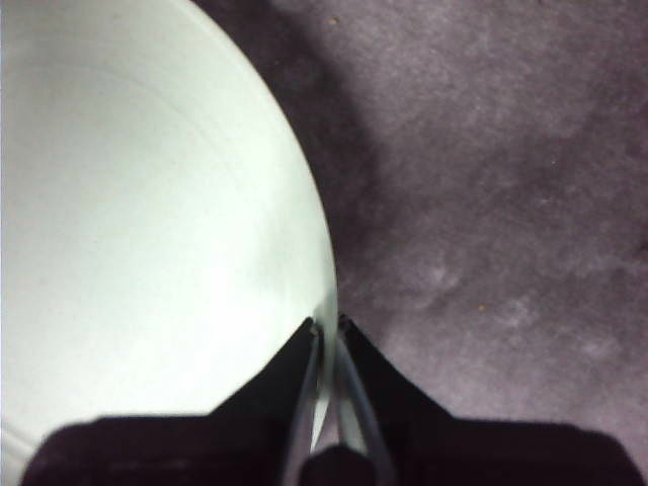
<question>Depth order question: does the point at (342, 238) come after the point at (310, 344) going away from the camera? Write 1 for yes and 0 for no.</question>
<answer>1</answer>
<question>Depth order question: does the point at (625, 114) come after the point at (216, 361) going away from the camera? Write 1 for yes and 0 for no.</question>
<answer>0</answer>
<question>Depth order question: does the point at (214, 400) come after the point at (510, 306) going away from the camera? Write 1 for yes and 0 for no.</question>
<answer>1</answer>
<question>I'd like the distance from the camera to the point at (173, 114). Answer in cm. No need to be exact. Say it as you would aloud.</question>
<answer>fourteen centimetres</answer>
